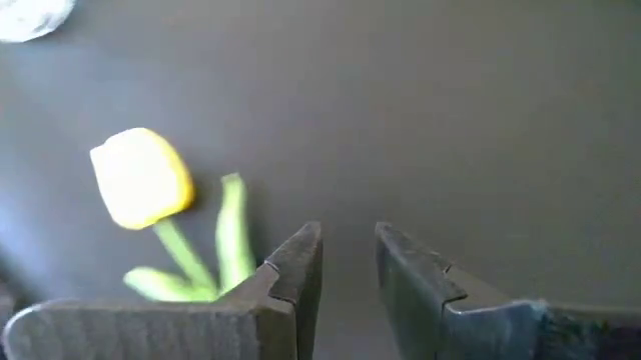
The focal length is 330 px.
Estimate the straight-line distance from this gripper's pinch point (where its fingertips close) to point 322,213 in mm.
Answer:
57

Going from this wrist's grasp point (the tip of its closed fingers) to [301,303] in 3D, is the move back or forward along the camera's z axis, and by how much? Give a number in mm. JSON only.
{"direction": "back", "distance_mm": 47}

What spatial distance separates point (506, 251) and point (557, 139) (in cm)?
6.2

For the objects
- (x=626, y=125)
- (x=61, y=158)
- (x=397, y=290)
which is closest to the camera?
(x=397, y=290)

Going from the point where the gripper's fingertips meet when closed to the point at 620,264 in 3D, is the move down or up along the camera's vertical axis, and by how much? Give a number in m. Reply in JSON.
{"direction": "down", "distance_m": 0.020}

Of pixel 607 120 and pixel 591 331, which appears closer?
pixel 591 331

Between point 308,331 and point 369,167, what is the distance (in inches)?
4.07

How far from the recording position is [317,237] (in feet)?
0.30

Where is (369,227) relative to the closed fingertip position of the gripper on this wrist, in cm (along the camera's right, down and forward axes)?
(1.3, 0.3, 5.3)

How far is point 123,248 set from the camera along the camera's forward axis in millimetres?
171

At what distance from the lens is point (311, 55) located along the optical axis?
0.576ft

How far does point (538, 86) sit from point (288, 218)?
144 millimetres

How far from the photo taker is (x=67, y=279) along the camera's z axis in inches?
6.76

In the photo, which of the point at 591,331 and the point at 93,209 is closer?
the point at 591,331

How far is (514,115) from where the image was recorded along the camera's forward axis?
163 mm

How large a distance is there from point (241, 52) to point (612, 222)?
20.7 cm

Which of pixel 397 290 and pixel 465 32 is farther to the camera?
pixel 465 32

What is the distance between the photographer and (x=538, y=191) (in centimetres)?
15.8

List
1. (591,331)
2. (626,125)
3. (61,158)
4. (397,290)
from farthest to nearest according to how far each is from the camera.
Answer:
(61,158)
(626,125)
(397,290)
(591,331)

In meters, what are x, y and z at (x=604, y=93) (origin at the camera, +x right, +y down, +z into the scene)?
(0.142, -0.045, 0.161)

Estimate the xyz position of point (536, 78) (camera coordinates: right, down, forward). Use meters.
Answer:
(0.110, -0.054, 0.165)

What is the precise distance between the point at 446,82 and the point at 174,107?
0.15 metres

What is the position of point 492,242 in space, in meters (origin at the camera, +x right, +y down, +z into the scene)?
(0.083, 0.029, 0.157)

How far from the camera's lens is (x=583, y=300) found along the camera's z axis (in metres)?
0.15

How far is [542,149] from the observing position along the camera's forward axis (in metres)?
0.16

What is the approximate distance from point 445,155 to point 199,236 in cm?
13.3

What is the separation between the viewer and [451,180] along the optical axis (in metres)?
0.16
